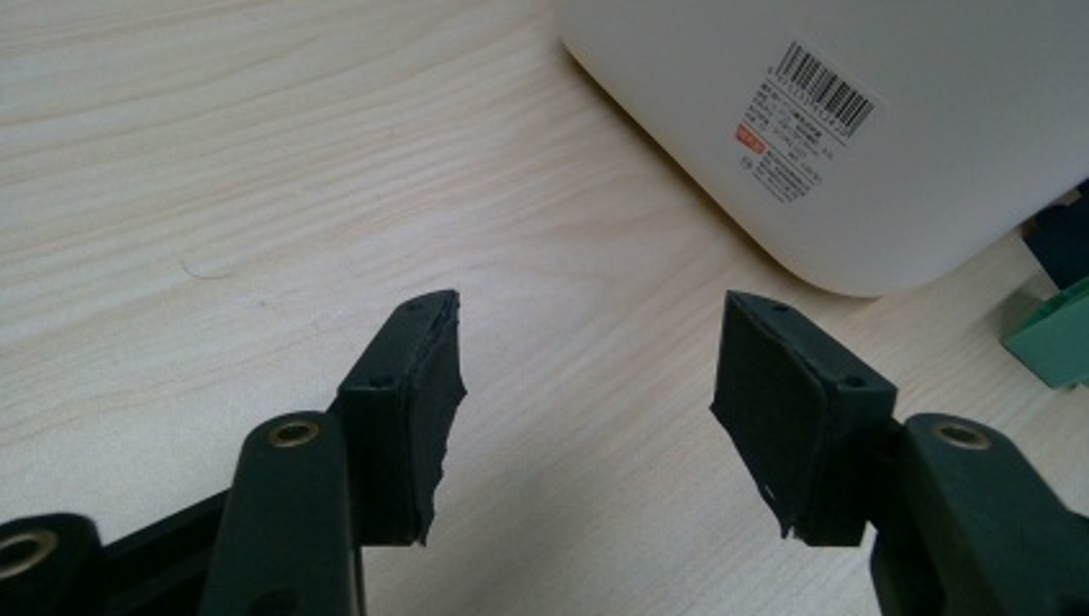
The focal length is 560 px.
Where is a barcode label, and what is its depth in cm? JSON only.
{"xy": [838, 101], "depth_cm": 12.5}
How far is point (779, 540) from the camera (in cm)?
13.2
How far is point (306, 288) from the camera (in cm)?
15.1
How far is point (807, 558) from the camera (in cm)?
13.1
